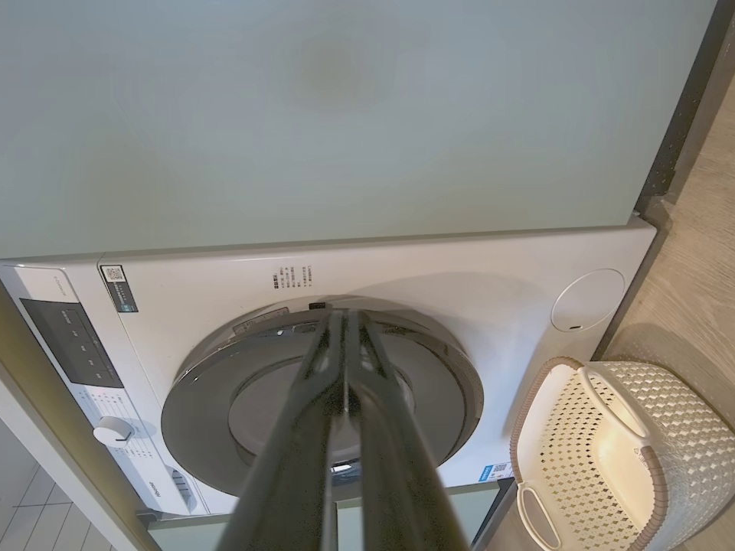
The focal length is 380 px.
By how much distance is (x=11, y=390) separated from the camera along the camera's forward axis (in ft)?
1.375

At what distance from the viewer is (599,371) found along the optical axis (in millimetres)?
470

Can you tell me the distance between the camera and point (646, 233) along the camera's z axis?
1.613ft

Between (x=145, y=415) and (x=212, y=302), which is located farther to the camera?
(x=145, y=415)

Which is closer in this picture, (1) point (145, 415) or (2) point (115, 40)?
(2) point (115, 40)

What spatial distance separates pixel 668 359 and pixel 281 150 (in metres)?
0.563

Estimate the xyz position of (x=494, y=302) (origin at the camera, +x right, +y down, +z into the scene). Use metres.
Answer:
(0.167, 0.037, 0.503)

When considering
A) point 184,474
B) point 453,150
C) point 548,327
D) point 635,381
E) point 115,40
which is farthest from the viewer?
point 184,474

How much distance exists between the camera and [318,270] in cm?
42.4

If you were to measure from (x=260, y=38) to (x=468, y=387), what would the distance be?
0.476 m

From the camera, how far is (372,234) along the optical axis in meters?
0.413

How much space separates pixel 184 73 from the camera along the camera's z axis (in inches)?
11.78

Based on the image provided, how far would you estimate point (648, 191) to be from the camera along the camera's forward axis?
477 millimetres

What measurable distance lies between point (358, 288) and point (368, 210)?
0.325ft

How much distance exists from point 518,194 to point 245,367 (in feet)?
1.265

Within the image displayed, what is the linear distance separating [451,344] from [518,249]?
0.143m

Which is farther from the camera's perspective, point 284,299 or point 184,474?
point 184,474

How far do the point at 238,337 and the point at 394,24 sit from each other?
344 mm

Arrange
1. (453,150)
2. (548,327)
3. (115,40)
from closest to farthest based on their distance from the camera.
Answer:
(115,40)
(453,150)
(548,327)

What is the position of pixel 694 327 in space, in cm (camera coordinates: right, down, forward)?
(41.0, 6.5, 47.6)

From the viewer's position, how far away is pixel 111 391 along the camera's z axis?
1.569 feet

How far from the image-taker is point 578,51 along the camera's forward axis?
0.352m

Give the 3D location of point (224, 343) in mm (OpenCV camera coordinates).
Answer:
(-163, 78, 413)
